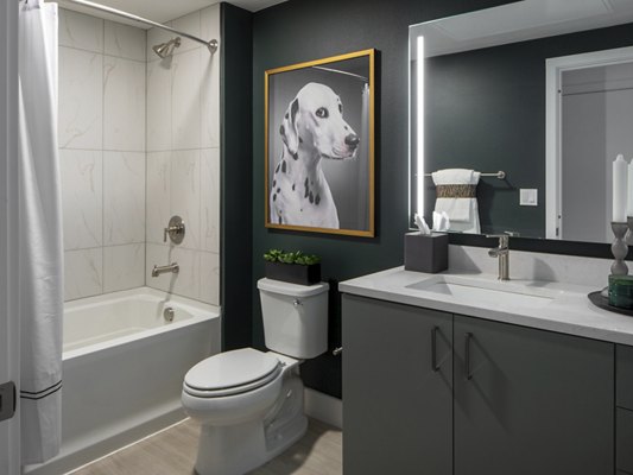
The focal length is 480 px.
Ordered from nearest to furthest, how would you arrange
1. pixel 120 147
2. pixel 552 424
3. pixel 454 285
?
1. pixel 552 424
2. pixel 454 285
3. pixel 120 147

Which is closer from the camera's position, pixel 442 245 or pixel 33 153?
pixel 33 153

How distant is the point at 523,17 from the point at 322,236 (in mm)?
1426

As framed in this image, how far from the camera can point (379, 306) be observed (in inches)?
70.8

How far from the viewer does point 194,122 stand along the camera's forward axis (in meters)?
3.02

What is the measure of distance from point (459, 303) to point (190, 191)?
2035mm

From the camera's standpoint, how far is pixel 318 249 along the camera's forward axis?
2.73 m

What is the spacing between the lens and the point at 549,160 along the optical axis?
1.91 meters

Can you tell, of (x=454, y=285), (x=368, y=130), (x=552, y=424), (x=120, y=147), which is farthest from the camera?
(x=120, y=147)

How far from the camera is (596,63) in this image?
70.3 inches

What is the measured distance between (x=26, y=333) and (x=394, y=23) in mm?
2067

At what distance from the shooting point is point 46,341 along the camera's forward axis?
166cm

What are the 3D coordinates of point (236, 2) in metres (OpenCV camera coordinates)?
(-0.47, -1.38, 2.82)

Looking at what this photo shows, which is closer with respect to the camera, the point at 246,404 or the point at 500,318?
the point at 500,318

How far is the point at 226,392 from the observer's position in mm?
2075

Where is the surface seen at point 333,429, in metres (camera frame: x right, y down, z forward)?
(0.09, 1.06, 2.65)

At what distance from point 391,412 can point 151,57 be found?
9.32 ft

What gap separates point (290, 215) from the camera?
2.82 m

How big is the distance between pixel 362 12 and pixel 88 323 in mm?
2513

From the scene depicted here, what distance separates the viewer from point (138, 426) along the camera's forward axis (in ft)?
8.30

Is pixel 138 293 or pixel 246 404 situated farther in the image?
pixel 138 293

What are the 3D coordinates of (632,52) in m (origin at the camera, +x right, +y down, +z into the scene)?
(1.13, -0.66, 1.72)

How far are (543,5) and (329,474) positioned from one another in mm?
2213
